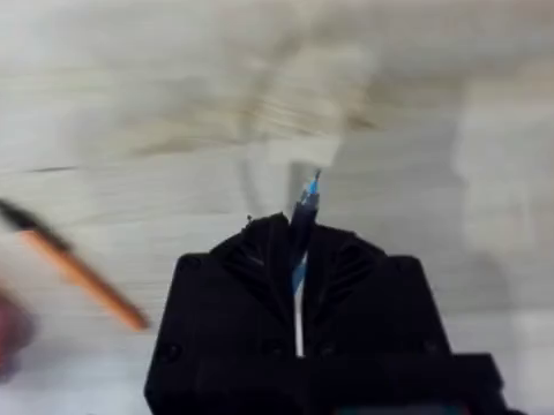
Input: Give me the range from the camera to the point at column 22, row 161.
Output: 0.314 m.
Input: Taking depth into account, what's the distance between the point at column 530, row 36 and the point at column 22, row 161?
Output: 0.351 m.
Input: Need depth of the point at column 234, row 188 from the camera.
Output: 0.297 m.
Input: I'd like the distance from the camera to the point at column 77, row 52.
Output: 0.287 m.
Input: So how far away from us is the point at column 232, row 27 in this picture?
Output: 0.269 m.
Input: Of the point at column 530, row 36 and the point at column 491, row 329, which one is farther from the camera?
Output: The point at column 491, row 329.
